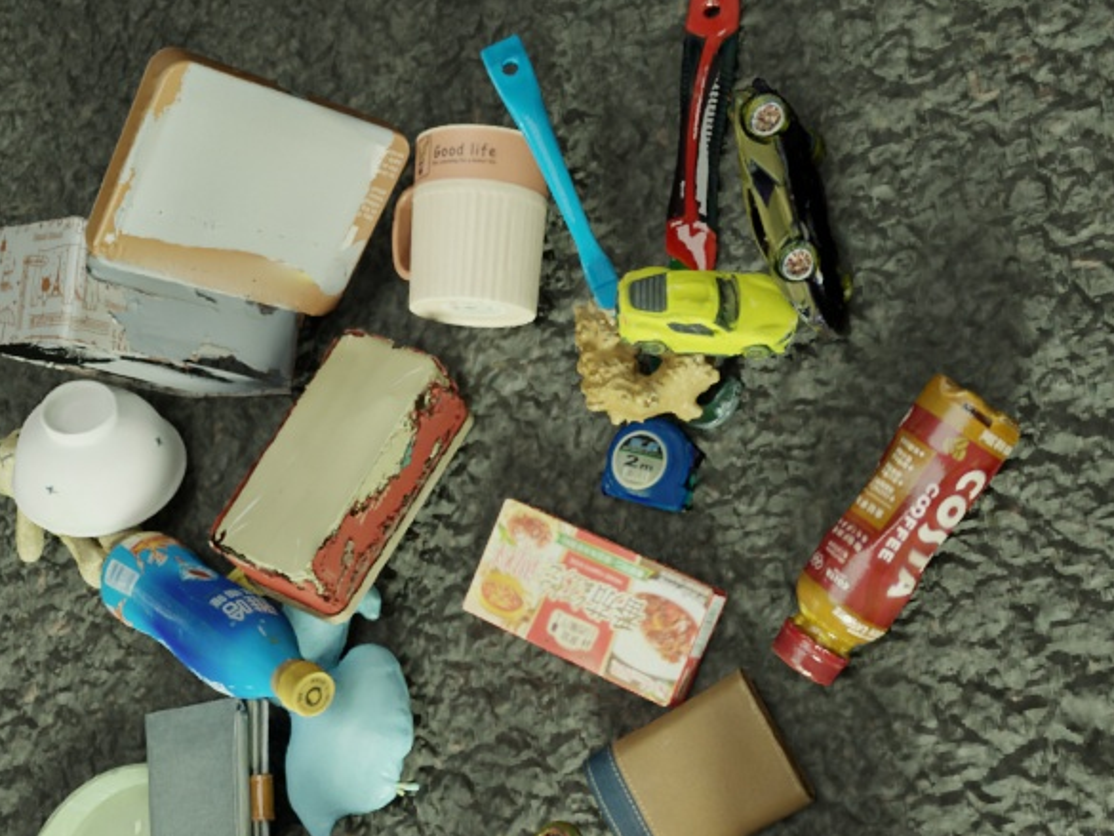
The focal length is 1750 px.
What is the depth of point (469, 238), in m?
1.042
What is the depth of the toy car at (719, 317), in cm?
97.7
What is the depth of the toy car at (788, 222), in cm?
98.6
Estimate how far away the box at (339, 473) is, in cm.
107.2
